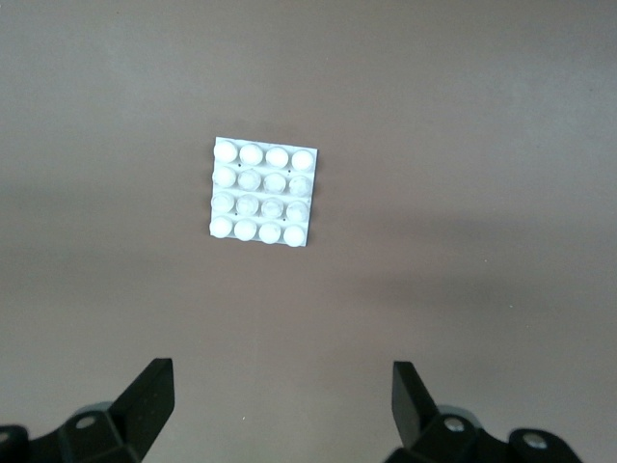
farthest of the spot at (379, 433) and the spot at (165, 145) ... the spot at (379, 433)
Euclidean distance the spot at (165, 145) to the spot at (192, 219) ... 0.10 m
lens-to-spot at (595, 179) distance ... 0.47 m
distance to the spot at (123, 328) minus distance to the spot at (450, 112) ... 0.08 m
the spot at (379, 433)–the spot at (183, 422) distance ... 0.30 m
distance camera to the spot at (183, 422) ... 0.57 m
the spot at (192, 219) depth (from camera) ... 0.49 m
